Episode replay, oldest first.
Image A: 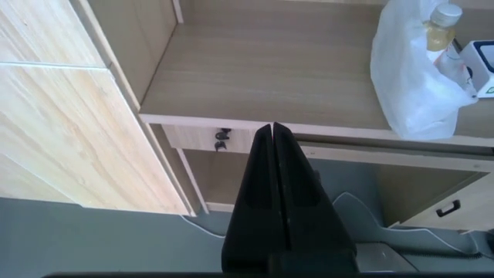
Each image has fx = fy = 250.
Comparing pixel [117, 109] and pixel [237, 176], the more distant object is pixel [237, 176].
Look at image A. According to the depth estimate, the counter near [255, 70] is 0.594 m from the camera.
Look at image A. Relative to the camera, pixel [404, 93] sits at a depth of 0.434 m.
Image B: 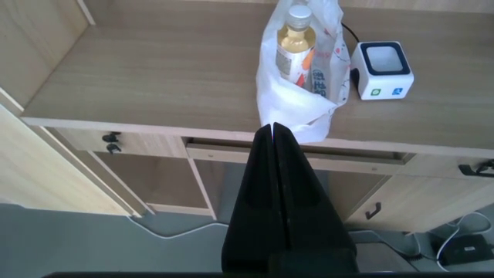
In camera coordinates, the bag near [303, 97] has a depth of 0.401 m.
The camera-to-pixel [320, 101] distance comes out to 0.417 m.
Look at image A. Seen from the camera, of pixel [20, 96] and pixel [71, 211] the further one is pixel [71, 211].
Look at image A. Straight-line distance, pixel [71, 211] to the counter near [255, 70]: 1.142 m.
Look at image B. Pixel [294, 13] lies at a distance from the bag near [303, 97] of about 0.138 m.
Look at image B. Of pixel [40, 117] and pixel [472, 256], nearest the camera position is pixel [40, 117].
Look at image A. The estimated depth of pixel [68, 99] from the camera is 0.503 m.
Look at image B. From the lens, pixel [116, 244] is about 1.093 m away.
